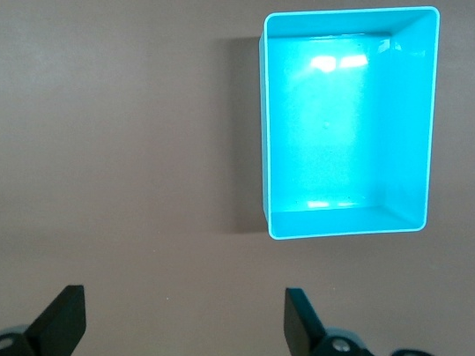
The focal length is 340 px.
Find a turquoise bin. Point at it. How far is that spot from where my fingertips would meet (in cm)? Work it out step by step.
Where the fingertips would meet: at (188, 294), depth ≈ 16.4 cm
Turquoise bin: at (348, 76), depth ≈ 57.8 cm
Forward = object depth - fingertip depth = 57.8 - 16.4 = 41.4 cm
Right of the fingertips ≈ 24.5 cm
Down from the fingertips ≈ -22.0 cm
Straight-line distance = √(forward² + right² + down²) = √(41.4² + 24.5² + (-22.0)²) = 52.9 cm
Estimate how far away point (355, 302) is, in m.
0.651
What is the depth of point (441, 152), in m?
0.604
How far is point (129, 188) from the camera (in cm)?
60.0
